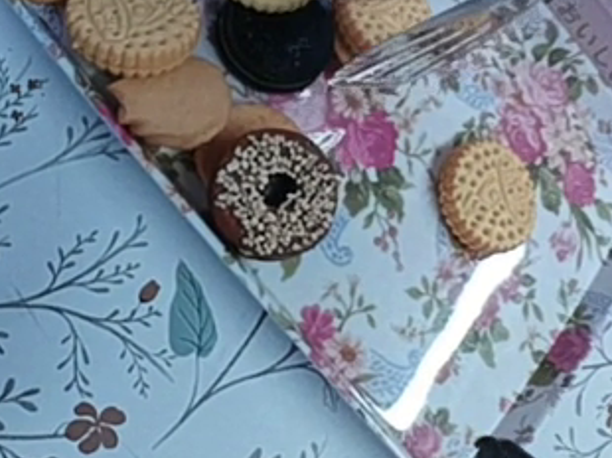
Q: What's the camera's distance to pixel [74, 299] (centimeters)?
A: 21 cm
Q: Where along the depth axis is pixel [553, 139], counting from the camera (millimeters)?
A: 313 mm
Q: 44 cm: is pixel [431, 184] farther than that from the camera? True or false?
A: false
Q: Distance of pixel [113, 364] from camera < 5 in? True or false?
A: false
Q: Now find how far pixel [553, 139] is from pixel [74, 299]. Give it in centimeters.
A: 23 cm
